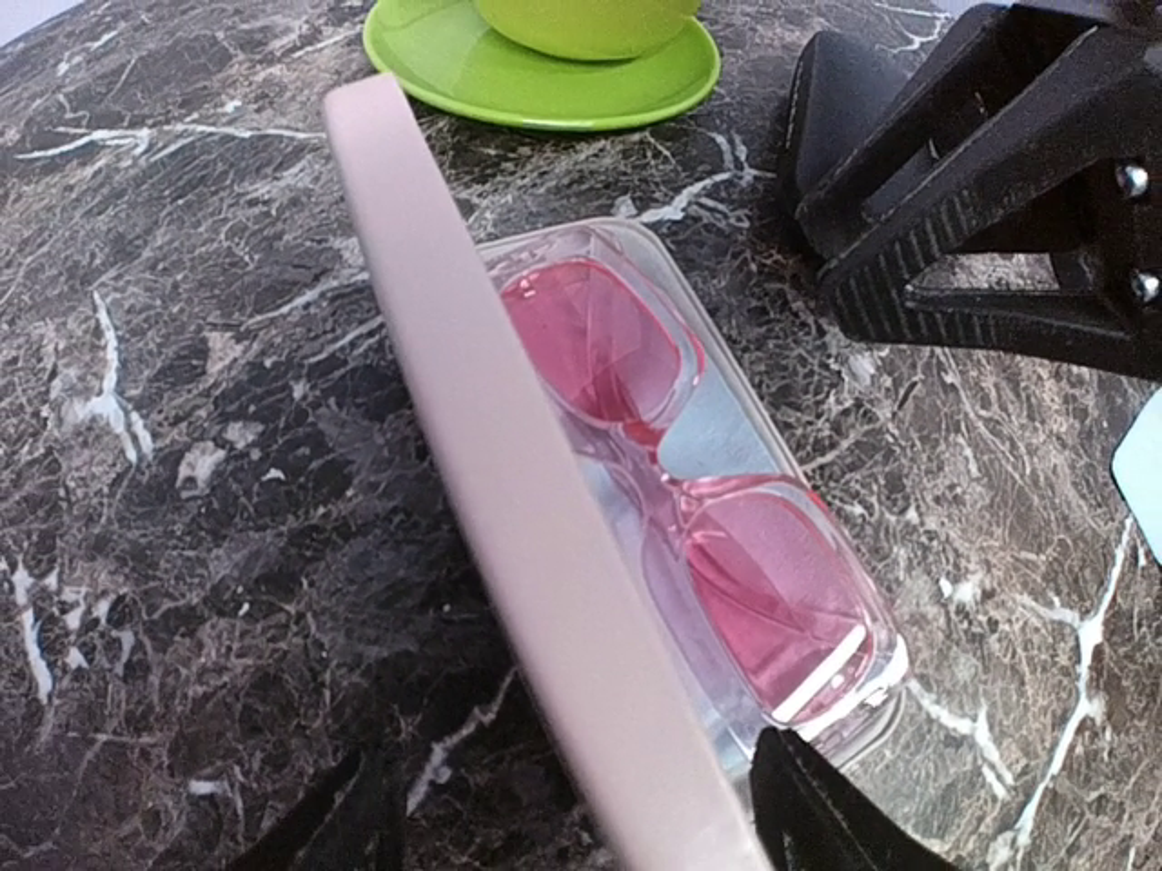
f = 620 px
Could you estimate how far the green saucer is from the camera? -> 222 mm
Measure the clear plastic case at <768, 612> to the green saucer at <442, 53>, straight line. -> 239 mm
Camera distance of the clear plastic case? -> 127 mm
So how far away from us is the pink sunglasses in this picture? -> 128 mm
